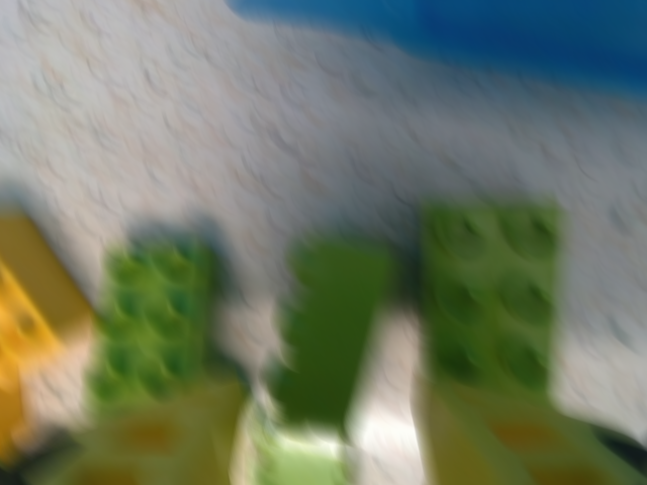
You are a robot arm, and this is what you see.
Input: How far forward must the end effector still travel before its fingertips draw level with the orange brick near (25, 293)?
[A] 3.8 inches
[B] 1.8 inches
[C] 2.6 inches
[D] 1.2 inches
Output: [D] 1.2 inches
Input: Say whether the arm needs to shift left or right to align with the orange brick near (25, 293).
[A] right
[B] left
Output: [B] left
